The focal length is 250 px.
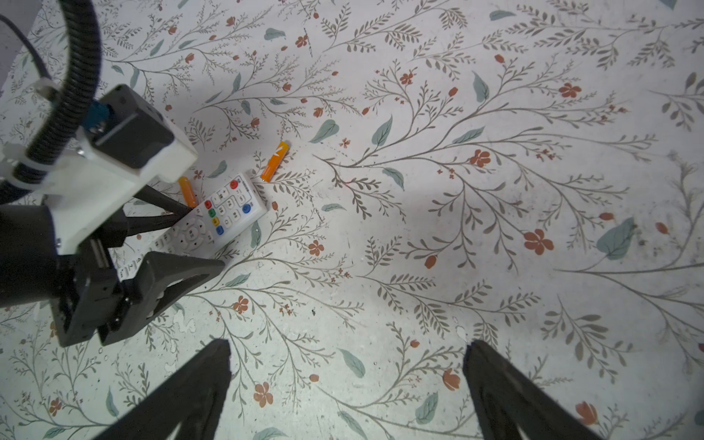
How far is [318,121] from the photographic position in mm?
264

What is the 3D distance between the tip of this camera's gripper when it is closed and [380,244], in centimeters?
12.8

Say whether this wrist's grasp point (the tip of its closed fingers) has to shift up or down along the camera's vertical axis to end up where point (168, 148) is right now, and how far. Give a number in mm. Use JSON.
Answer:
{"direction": "up", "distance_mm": 88}

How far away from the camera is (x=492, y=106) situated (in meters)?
0.222

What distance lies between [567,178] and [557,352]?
4.75 inches

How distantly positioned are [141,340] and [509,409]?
12.75 inches

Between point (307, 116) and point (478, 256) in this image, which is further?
point (307, 116)

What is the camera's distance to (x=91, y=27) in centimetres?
10.0

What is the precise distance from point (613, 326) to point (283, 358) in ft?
0.797

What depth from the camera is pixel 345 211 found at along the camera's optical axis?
23.2 centimetres

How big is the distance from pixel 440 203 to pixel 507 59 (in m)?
0.144

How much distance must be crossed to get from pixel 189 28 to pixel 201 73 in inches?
3.64

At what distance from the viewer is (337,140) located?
253 millimetres

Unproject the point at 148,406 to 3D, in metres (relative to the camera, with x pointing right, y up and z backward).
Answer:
(-0.051, -0.046, -0.062)

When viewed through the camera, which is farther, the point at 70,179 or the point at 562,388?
the point at 562,388

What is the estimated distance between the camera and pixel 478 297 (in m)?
0.188

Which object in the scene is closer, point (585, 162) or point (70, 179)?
point (70, 179)

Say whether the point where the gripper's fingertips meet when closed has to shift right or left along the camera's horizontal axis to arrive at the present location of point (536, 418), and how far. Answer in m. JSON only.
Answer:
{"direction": "right", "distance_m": 0.048}

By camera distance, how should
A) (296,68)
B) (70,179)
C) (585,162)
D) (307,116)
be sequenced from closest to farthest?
(70,179)
(585,162)
(307,116)
(296,68)

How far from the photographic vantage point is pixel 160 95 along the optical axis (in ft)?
1.114

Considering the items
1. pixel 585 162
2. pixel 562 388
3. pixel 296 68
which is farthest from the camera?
pixel 296 68

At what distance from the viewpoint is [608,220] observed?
18.0 cm

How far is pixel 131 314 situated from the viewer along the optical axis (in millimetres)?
165

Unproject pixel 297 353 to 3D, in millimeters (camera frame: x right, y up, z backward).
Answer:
(-44, -112, -211)

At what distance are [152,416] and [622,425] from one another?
9.75 inches

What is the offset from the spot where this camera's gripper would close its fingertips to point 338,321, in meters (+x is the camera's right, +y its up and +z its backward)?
(-0.009, -0.036, -0.115)

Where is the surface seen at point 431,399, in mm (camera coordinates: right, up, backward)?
(60, -128, -179)
